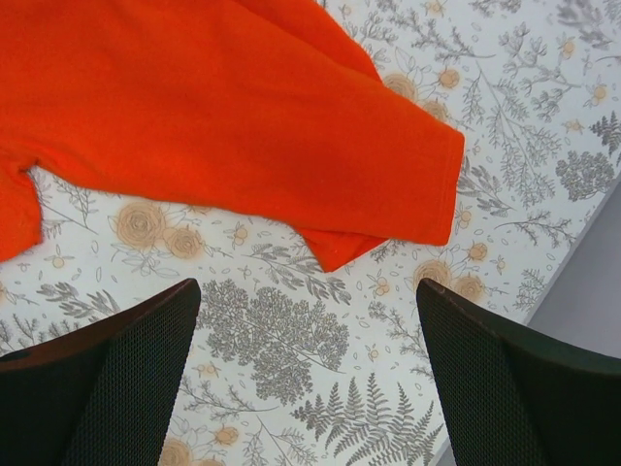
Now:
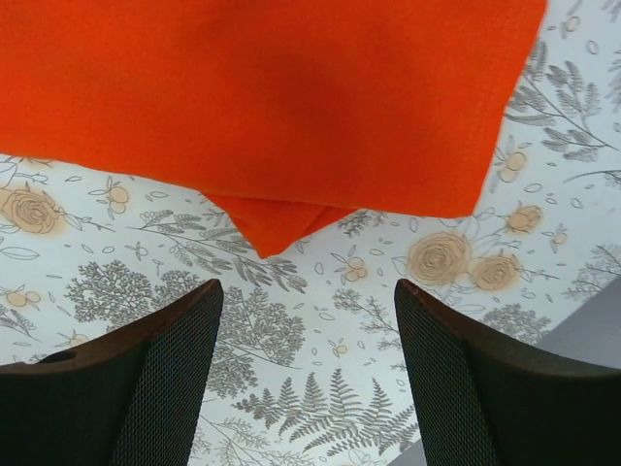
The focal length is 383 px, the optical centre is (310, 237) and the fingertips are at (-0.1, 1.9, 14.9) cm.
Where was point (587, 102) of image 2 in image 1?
[494, 185]
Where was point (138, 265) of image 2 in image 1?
[243, 283]
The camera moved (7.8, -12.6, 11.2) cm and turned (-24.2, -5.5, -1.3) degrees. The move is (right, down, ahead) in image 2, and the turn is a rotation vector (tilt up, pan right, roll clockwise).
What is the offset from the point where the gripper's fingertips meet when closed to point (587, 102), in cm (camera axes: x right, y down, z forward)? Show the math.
Same point in image 1: (494, 185)
Lens distortion: small
Without the rotation = (494, 185) rotated by (24.2, 5.5, 1.3) degrees = (583, -5)
Shift in y = -5 - 102 = -107 px
Pixels from centre = -5 - 237 = -242 px
Depth = (focal length * move down - pixels from centre * move ahead) / shift = (383 * (-12.6) - (-242) * 11.2) / (-107) = (-4825.8 - (-2710.4)) / (-107) = -2115.4 / (-107) = 19.8 cm
Right of the camera: about 14.5 cm
Down from the camera: about -7.1 cm
Offset = (right, down, depth) - fingertips = (14.5, -7.1, 19.8) - (-0.1, 1.9, 14.9) = (14.6, -9.0, 4.9) cm
Between the fingers? no
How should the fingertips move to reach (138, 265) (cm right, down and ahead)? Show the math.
Same point in image 1: (243, 283)
Lens distortion: small
Without the rotation = (243, 283) rotated by (24.2, 5.5, 1.3) degrees = (280, 116)
Shift in y = 116 - 265 = -149 px
Pixels from centre = 116 - 237 = -121 px
Depth = (focal length * move down - pixels from centre * move ahead) / shift = (383 * (-12.6) - (-121) * 11.2) / (-149) = (-4825.8 - (-1355.2)) / (-149) = -3470.6 / (-149) = 23.3 cm
Right of the camera = (x - centre x) * depth / focal length = (138 - 310) * 23.3 / 383 = -10.5 cm
Down from the camera = (y - centre y) * depth / focal length = (265 - 237) * 23.3 / 383 = 1.7 cm
Offset = (right, down, depth) - fingertips = (-10.5, 1.7, 23.3) - (-0.1, 1.9, 14.9) = (-10.4, -0.2, 8.4) cm
Between the fingers? no
